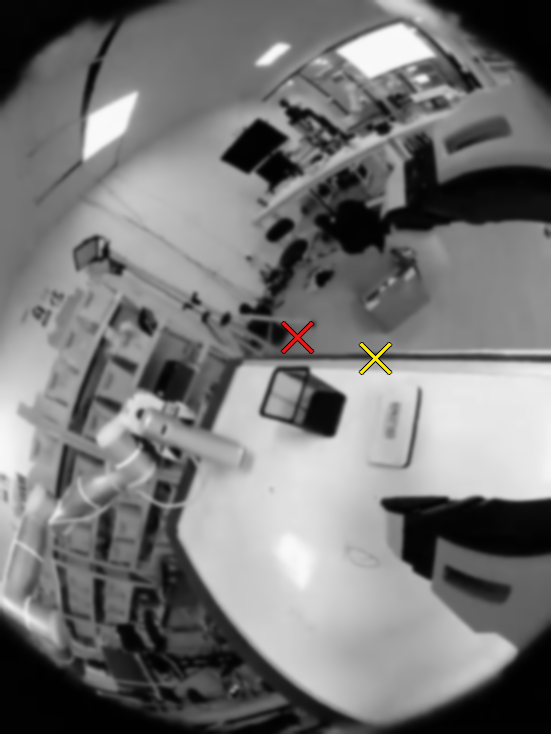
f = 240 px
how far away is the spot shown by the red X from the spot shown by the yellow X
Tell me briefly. Looks like 160.1 cm.
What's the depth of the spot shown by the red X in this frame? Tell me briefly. Roughly 195.1 cm from the viewpoint.
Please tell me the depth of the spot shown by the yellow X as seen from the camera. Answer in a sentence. That's 36.1 cm.
